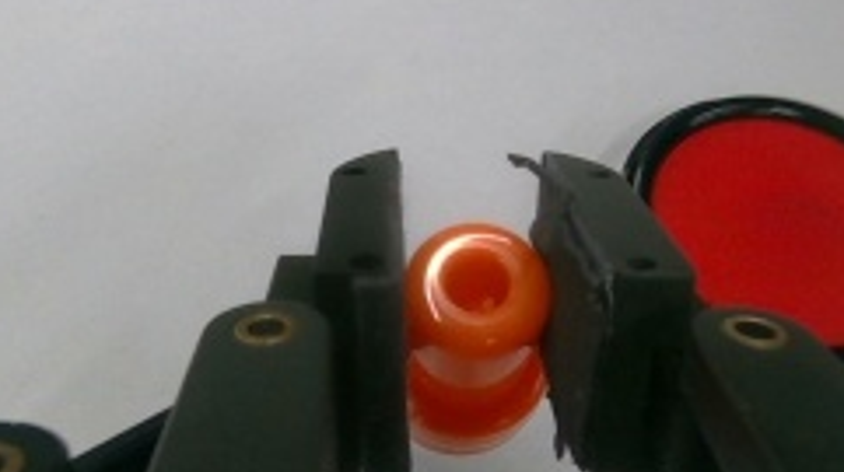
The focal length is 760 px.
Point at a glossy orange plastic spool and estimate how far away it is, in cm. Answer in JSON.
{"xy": [474, 274], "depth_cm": 10.6}
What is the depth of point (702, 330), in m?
0.08
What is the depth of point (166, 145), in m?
0.17
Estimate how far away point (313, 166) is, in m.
0.17
